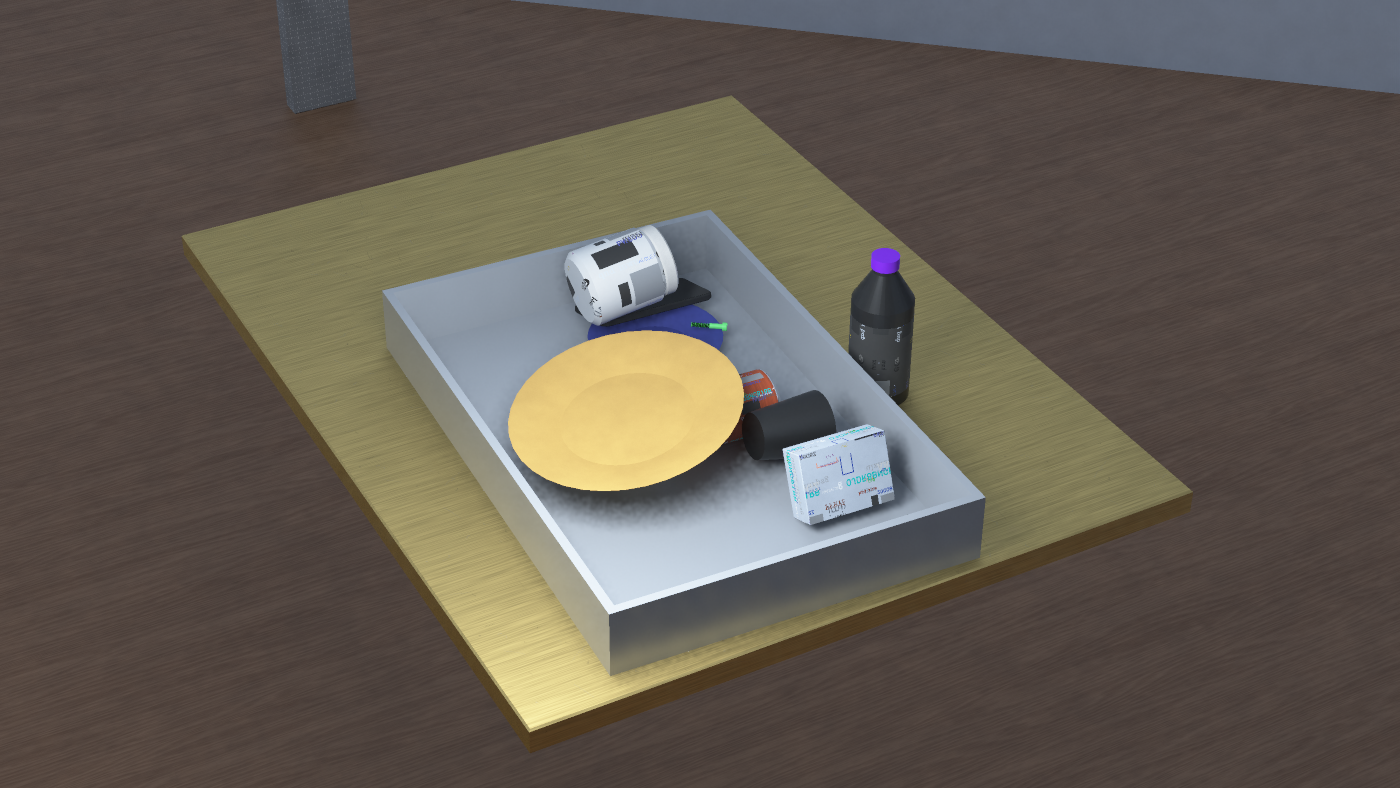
The camera is separated from the box at <838, 474> by 2.36 m.
In this image, the depth of the spot at pixel <863, 199> is roughly 4.54 m.
The distance from the camera to the plate at <626, 410> comes out to 2.43 m.
